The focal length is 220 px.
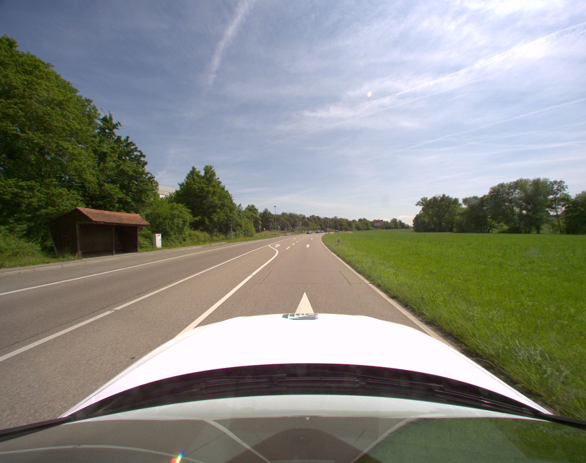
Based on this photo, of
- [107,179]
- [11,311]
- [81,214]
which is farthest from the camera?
[107,179]

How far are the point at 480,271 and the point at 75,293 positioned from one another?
12.0 m

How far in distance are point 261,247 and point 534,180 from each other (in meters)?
93.2

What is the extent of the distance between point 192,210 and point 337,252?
2753 centimetres

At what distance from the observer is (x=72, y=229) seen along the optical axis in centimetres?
1341

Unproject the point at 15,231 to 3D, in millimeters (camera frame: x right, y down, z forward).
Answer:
(-15625, 74, 12144)

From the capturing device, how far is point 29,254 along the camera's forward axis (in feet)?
38.8

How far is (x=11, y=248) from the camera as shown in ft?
36.8

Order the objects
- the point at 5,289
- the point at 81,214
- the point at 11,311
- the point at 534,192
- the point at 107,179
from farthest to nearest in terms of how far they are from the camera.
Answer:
the point at 534,192
the point at 107,179
the point at 81,214
the point at 5,289
the point at 11,311

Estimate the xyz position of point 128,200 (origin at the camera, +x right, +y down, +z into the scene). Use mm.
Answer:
(-15488, -2711, 20194)

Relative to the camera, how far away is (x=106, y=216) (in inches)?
586

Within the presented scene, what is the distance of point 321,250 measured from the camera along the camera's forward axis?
1799cm

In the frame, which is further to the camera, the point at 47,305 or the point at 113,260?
the point at 113,260

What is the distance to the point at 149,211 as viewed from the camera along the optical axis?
23.1 metres

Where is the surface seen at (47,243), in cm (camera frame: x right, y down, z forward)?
(-1701, 92, 1497)

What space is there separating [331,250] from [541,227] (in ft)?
305

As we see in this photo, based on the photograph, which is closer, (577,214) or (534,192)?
(577,214)

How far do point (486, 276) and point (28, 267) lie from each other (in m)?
19.1

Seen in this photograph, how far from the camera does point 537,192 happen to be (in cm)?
7063

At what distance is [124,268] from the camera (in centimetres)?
991

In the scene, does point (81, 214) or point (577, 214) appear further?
point (577, 214)

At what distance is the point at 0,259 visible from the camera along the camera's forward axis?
10431mm

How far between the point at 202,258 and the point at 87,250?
9510 millimetres
